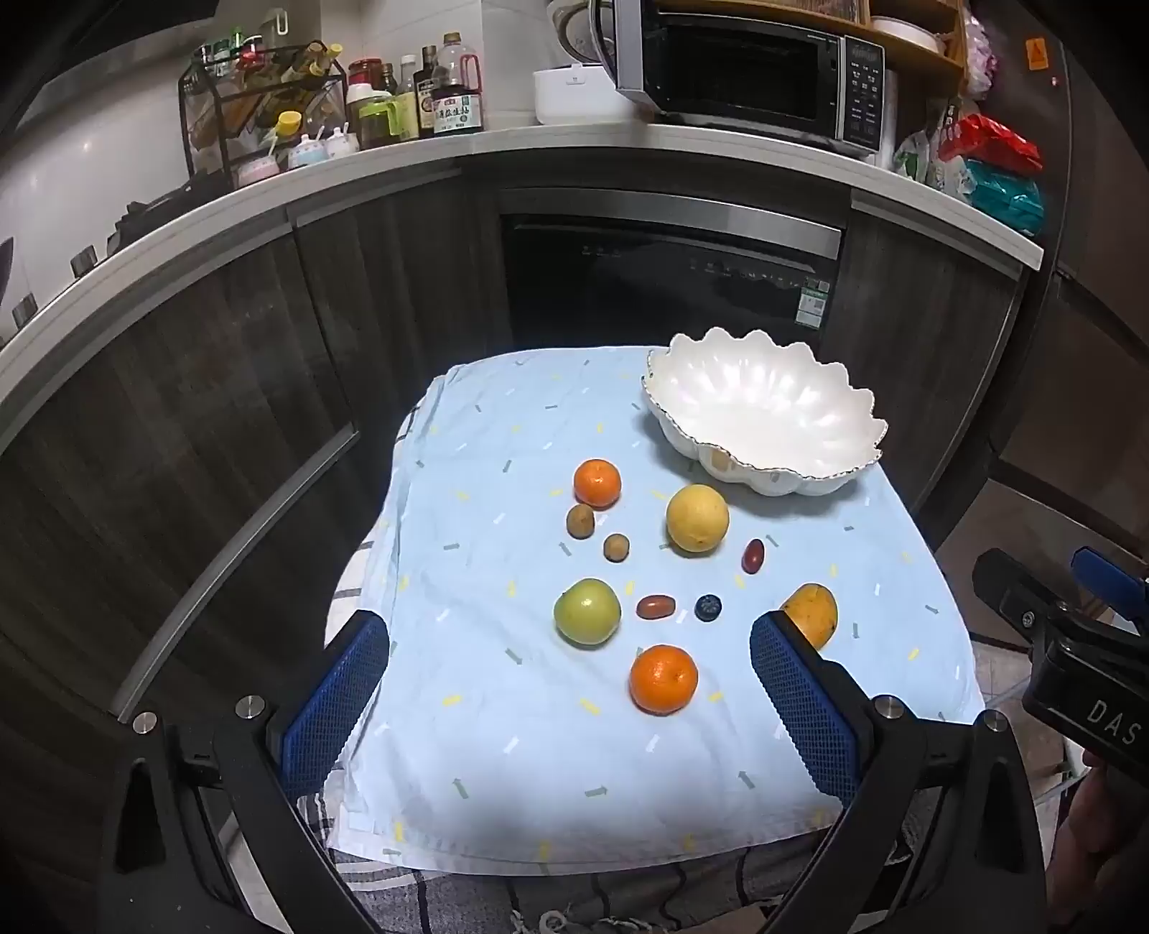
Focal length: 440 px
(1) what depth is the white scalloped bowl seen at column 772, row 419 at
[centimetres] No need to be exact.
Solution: Approximately 50 cm
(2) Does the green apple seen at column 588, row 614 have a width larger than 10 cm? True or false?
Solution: False
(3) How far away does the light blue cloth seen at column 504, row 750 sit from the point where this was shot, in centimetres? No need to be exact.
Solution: Approximately 26 cm
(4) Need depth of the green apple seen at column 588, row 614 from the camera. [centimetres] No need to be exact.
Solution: Approximately 29 cm
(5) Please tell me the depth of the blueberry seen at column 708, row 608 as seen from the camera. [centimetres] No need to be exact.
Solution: Approximately 32 cm
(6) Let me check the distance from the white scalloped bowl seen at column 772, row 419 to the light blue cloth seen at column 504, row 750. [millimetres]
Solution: Approximately 460 mm
